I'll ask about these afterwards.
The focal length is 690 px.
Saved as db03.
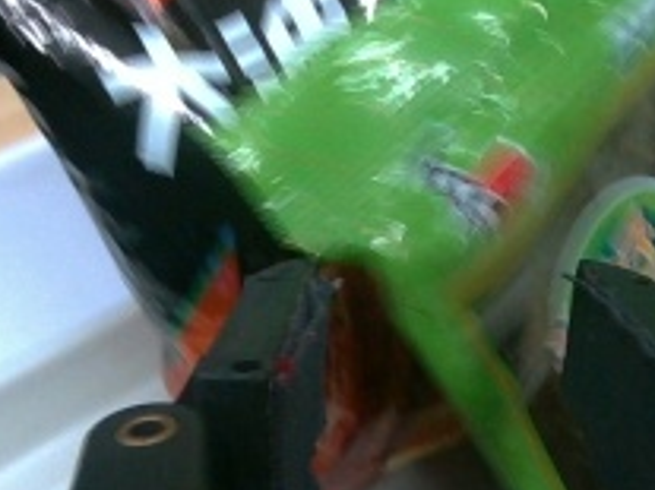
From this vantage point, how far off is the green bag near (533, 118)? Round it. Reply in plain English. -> The green bag near (533, 118) appears at a camera distance of 12 cm.
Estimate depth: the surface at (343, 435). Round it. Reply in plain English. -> From where the picture was taken, the surface at (343, 435) is about 14 cm away.
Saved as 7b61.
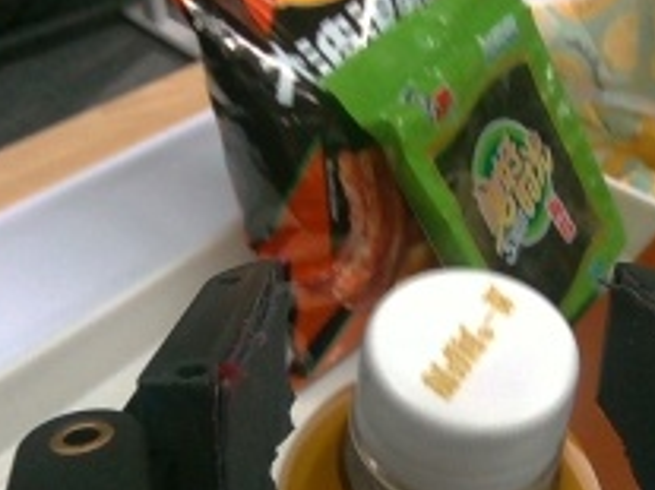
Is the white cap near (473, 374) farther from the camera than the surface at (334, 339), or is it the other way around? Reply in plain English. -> Comparing how far the white cap near (473, 374) and the surface at (334, 339) are from the camera, the farther is the surface at (334, 339).
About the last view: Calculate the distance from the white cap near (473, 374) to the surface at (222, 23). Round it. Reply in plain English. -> The surface at (222, 23) lies at a distance from the white cap near (473, 374) of about 18 cm.
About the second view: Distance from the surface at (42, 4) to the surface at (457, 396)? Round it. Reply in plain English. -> Taking depth into account, the surface at (457, 396) and the surface at (42, 4) are 224 cm apart.
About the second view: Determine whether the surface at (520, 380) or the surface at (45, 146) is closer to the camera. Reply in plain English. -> Depth-wise, of the surface at (520, 380) and the surface at (45, 146), the nearer is the surface at (520, 380).
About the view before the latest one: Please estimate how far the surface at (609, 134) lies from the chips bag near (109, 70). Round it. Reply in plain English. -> A straight line from the surface at (609, 134) to the chips bag near (109, 70) would be 9 cm long.
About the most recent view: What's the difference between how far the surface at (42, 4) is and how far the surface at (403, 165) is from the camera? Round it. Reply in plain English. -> Relative to the surface at (403, 165), the surface at (42, 4) is further back by 181 cm.
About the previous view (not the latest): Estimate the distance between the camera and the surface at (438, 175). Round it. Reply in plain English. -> Judging by eye, the surface at (438, 175) is 11 cm from the camera.
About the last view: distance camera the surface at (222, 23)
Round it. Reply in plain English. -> The scene depth at the surface at (222, 23) is 24 cm.
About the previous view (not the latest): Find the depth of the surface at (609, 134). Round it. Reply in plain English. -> The depth of the surface at (609, 134) is 13 cm.
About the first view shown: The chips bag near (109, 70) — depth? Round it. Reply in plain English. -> In camera coordinates, the chips bag near (109, 70) has a depth of 11 cm.
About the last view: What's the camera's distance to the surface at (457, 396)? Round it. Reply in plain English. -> From where the picture was taken, the surface at (457, 396) is about 8 cm away.
